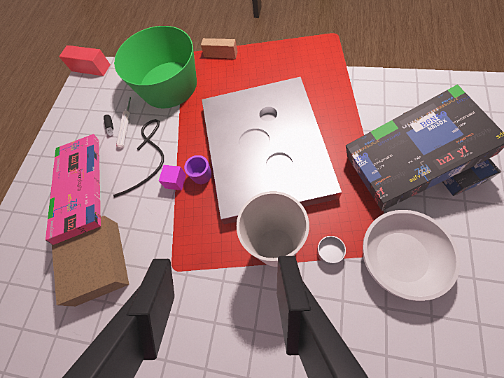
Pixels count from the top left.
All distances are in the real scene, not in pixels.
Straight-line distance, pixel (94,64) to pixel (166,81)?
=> approx. 19.7 centimeters
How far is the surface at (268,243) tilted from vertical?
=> approx. 90 degrees
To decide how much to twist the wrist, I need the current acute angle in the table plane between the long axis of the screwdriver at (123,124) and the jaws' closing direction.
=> approx. 89 degrees
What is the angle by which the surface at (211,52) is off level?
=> approx. 90 degrees
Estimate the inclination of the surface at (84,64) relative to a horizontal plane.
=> approx. 90 degrees
